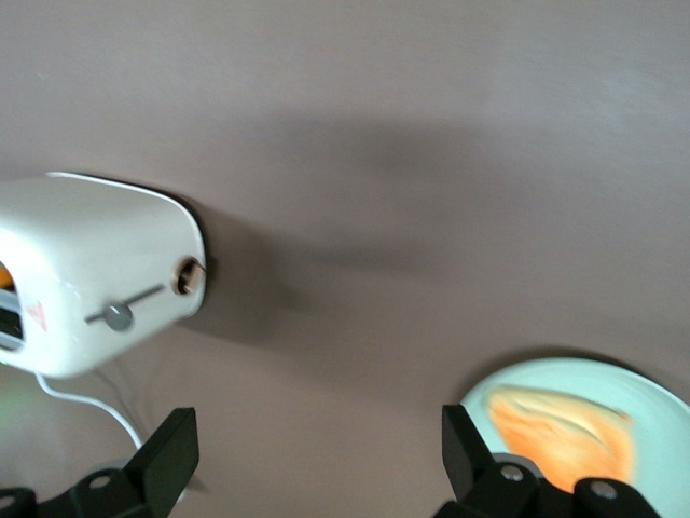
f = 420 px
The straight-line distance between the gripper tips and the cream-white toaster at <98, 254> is 25.2 centimetres.
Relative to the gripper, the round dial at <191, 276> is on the left.
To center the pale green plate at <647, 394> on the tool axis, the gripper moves 24.2 centimetres to the right and 7.3 centimetres down.
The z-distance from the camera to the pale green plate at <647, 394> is 32.3 centimetres.
